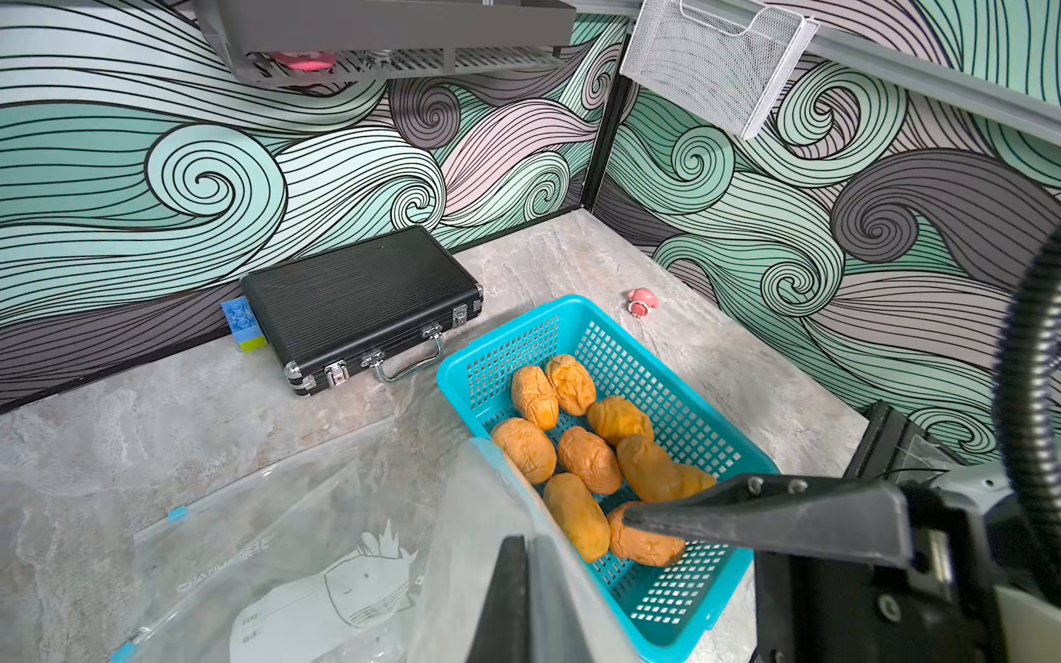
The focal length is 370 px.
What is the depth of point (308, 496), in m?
0.43
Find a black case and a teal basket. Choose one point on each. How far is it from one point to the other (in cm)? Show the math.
Black case: pixel (348, 305), depth ≈ 53.6 cm
Teal basket: pixel (668, 604), depth ≈ 36.2 cm
Difference across the image ≈ 48.9 cm
Depth difference = 53.6 - 36.2 = 17.4 cm
Straight-line distance = sqrt(difference across the image^2 + depth difference^2) = sqrt(48.9^2 + 17.4^2) = 51.9 cm
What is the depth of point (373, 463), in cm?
46.7
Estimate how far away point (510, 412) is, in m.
0.54
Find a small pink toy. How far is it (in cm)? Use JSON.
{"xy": [642, 300], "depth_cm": 72.4}
